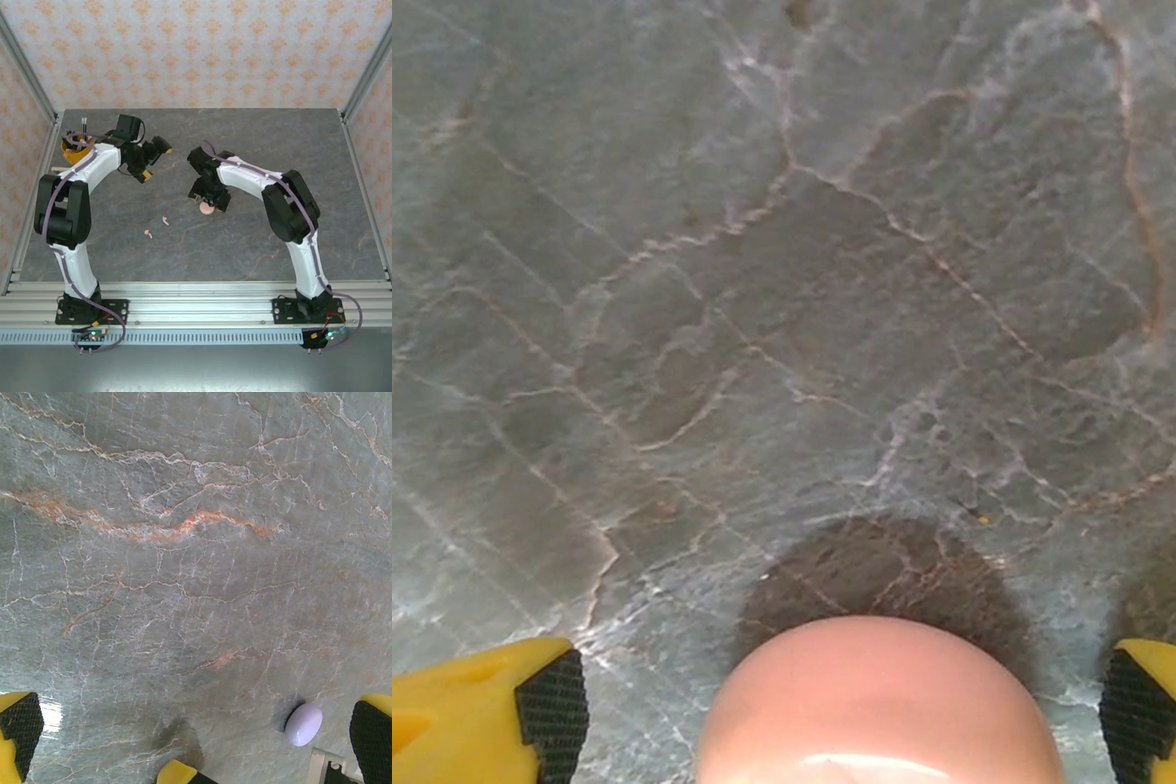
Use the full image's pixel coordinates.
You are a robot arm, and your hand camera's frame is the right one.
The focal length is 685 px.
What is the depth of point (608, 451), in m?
0.09
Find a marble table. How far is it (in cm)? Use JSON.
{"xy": [799, 262], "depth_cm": 7.8}
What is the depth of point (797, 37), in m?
0.07
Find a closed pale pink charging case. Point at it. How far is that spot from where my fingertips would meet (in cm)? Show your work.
Where the fingertips would meet: at (843, 670), depth ≈ 9.3 cm
Closed pale pink charging case: at (878, 733), depth ≈ 8.1 cm
Ahead = object depth - fingertip depth = 8.1 - 9.3 = -1.2 cm
Right of the fingertips ≈ 0.4 cm
Down from the fingertips ≈ 0.3 cm
Total distance = √(ahead² + right² + down²) = √((-1.2)² + 0.4² + 0.3²) = 1.3 cm
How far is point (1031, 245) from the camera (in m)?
0.07
